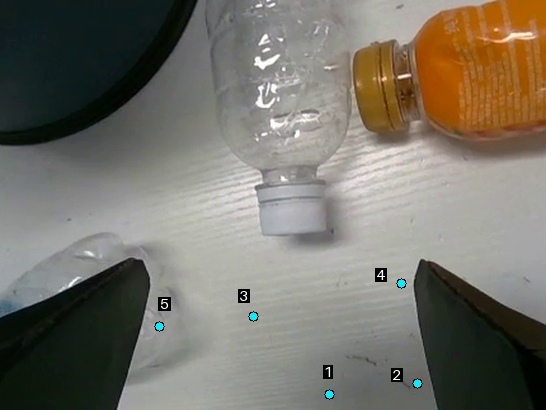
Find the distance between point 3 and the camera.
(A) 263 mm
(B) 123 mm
(A) 263 mm
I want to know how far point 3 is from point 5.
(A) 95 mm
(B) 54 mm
(B) 54 mm
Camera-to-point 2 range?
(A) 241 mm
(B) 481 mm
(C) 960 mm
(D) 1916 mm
(A) 241 mm
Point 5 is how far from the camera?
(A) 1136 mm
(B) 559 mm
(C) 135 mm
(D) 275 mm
(D) 275 mm
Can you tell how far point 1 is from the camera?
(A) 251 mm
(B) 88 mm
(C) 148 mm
(A) 251 mm
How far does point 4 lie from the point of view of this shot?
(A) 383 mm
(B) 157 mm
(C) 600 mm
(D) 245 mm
(D) 245 mm
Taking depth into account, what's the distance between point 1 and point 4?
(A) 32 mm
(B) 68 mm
(B) 68 mm
